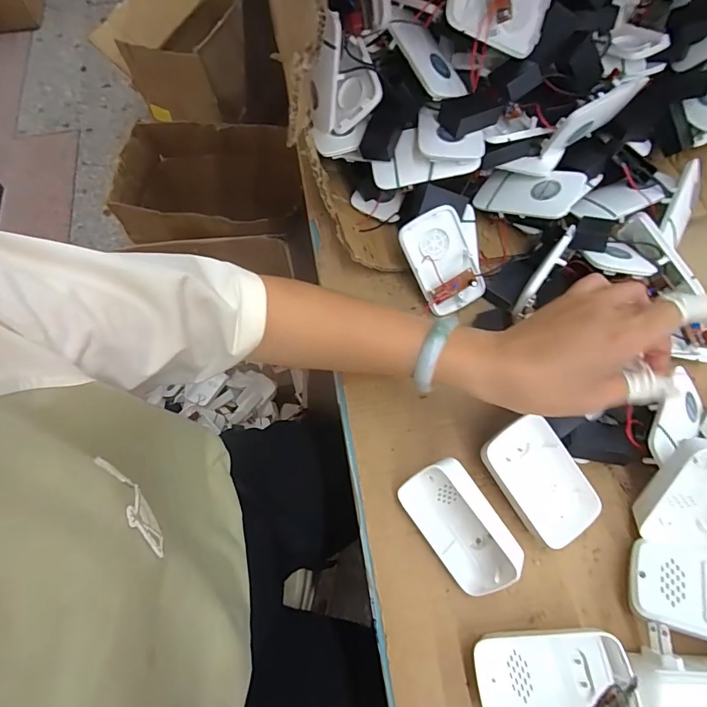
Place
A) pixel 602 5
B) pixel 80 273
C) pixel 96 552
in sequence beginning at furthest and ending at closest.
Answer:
pixel 602 5 → pixel 80 273 → pixel 96 552

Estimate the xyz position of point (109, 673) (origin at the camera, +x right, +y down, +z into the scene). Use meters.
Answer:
(-0.119, 0.155, 0.211)

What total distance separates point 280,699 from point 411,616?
0.866 ft

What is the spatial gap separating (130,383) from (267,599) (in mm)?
393

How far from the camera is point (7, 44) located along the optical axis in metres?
1.77

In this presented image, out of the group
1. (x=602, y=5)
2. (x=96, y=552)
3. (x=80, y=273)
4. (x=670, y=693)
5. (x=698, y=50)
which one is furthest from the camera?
(x=698, y=50)

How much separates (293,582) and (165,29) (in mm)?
1671

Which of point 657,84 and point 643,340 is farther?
point 657,84

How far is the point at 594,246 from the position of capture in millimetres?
395

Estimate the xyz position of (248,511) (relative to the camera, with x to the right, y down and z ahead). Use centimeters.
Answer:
(-13.9, 21.0, 57.4)

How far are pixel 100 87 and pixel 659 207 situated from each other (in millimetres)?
1991

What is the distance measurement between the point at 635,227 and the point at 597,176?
2.63 inches

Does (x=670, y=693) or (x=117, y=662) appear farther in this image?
(x=670, y=693)

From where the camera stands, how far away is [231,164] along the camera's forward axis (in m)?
1.19

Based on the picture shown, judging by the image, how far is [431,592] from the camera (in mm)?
340

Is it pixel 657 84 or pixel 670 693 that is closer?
pixel 670 693

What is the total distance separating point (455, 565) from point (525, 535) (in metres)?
0.07

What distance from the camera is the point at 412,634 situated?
0.33 metres

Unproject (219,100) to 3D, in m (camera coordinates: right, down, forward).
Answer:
(-0.409, -0.770, 1.318)

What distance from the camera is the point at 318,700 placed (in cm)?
47.9

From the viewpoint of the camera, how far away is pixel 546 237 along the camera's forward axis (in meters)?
0.42

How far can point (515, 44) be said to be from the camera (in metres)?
0.38

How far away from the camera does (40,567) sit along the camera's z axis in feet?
0.62
